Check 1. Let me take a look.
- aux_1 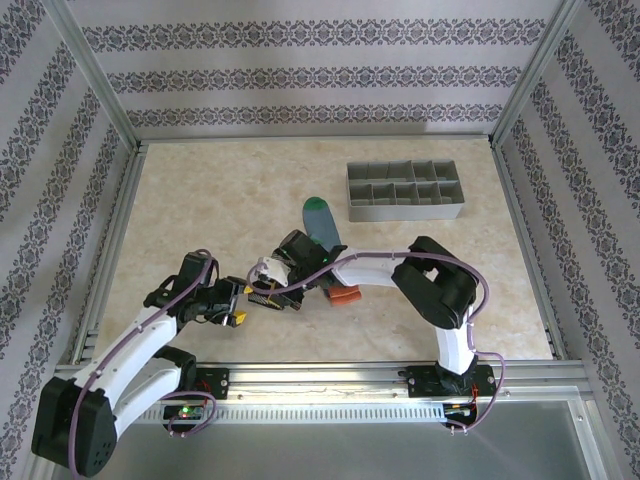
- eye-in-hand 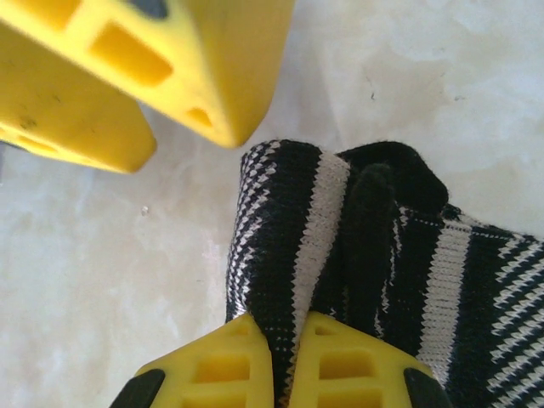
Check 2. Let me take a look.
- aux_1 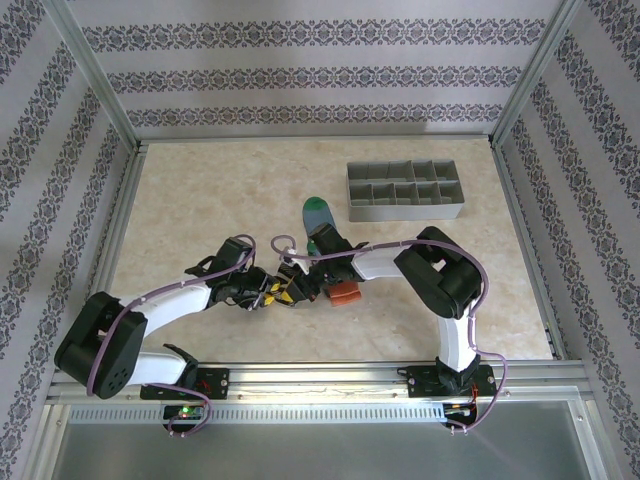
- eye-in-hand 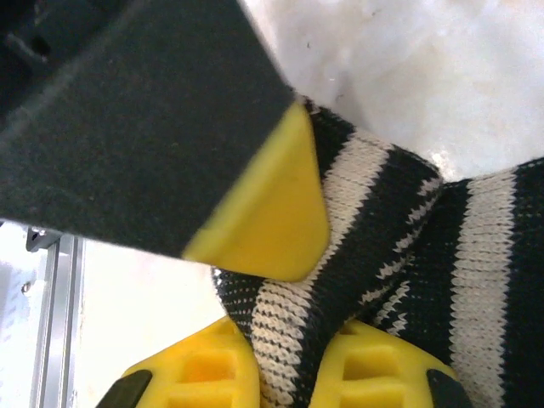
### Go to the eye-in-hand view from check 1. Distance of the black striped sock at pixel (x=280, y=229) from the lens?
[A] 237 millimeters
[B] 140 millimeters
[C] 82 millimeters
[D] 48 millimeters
[C]

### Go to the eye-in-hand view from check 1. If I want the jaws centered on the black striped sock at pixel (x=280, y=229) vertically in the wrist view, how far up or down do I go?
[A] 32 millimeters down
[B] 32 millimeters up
[B]

